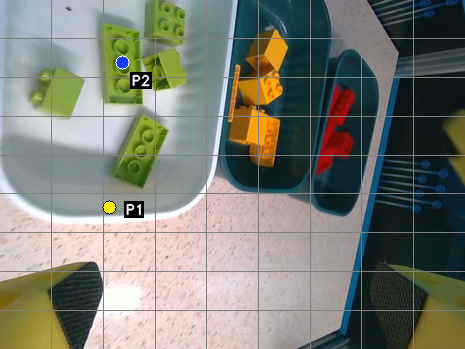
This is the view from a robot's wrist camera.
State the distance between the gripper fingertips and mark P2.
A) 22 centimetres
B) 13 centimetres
A)
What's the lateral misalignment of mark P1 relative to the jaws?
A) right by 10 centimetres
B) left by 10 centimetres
B)
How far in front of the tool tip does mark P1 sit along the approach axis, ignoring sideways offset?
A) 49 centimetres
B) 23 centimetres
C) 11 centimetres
C)
